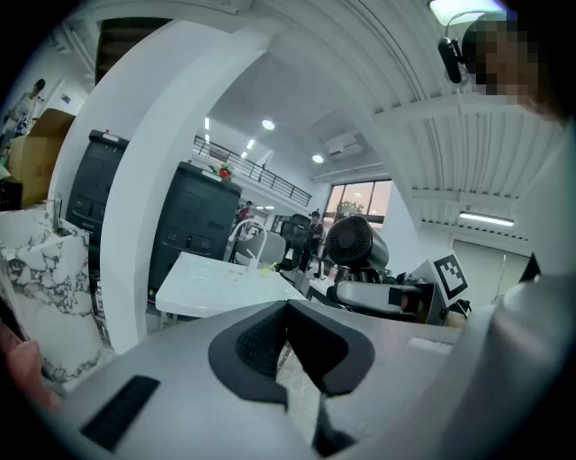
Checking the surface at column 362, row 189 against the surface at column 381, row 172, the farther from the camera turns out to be the surface at column 362, row 189.
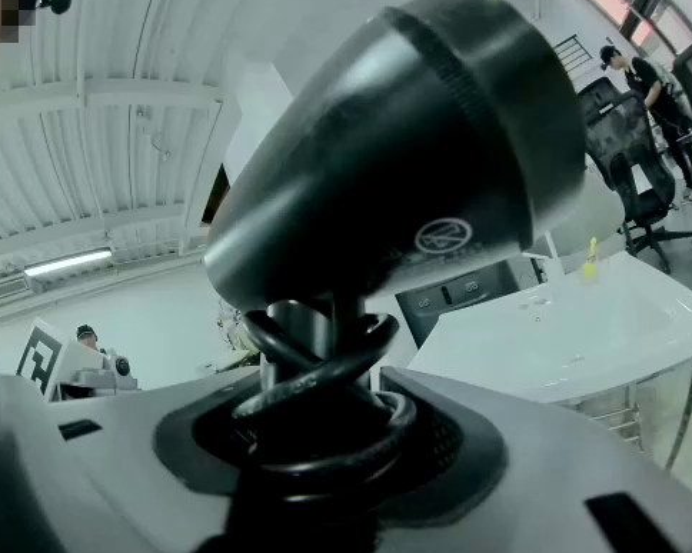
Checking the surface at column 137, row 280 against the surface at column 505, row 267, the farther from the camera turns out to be the surface at column 137, row 280.
